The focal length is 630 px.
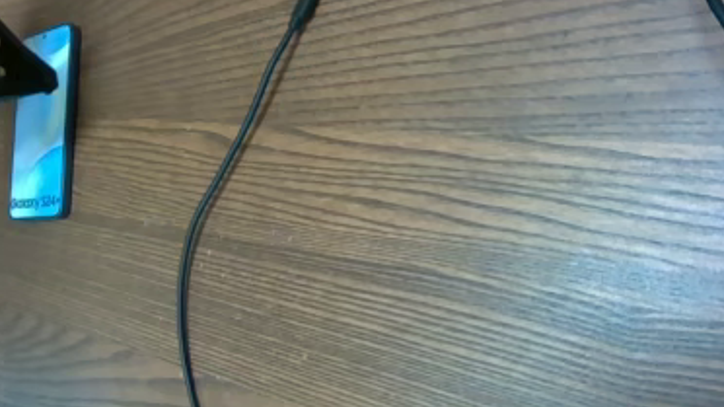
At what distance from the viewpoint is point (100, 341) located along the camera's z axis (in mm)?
449

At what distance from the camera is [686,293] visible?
27.6 centimetres

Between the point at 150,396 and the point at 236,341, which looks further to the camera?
the point at 150,396

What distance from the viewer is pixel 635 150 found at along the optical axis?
29.3 centimetres

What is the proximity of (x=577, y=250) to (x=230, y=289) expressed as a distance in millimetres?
208

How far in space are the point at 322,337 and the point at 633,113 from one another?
0.195 meters

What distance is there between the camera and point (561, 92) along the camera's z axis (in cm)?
31.2

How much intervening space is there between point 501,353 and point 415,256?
0.066m

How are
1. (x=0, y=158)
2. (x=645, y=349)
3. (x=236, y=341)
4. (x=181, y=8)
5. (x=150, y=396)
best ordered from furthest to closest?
(x=0, y=158), (x=181, y=8), (x=150, y=396), (x=236, y=341), (x=645, y=349)

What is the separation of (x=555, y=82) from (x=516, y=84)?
1.8 cm

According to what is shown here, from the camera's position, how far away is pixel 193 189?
1.377ft

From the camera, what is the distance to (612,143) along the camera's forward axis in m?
0.298

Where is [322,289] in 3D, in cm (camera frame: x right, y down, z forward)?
(-2.3, 4.9, 36.2)

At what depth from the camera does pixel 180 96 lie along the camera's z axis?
1.431ft

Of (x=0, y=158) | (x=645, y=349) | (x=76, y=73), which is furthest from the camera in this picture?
(x=0, y=158)

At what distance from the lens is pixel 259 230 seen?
389mm

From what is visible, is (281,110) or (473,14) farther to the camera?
(281,110)

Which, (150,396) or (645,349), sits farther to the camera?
(150,396)

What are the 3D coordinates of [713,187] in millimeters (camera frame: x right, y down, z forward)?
(146, -6, 277)

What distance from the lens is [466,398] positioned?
31.4 cm

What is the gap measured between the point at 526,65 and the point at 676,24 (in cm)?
6.5

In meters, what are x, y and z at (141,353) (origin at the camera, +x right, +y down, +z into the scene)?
(-0.154, 0.105, 0.426)

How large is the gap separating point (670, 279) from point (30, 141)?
18.53 inches
